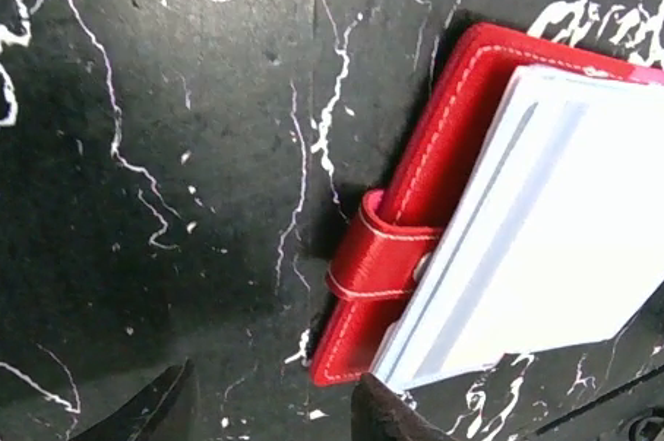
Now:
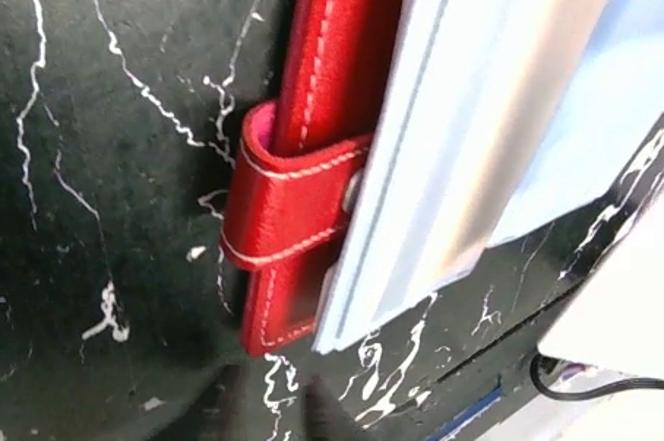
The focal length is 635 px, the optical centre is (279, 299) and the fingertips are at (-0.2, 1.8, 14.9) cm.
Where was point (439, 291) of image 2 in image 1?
[535, 354]
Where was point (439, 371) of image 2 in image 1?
[536, 424]
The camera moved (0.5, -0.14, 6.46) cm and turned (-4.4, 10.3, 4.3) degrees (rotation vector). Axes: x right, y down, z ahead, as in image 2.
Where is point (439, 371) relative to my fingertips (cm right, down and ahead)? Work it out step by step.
Same point in image 1: (536, 424)
Lens distortion: small, but there's too little parallax to triangulate reliably
Estimated depth ≈ 26.1 cm
Right of the camera = (x − centre x) × depth ÷ focal length = (439 − 279) × 26.1 ÷ 635 = 6.6 cm
Down from the camera = (y − centre y) × depth ÷ focal length = (371 − 299) × 26.1 ÷ 635 = 3.0 cm
Offset = (right, down, depth) − fingertips = (6.6, 3.0, 26.1) − (-0.2, 1.8, 14.9) = (6.8, 1.2, 11.2) cm
Between the fingers? no
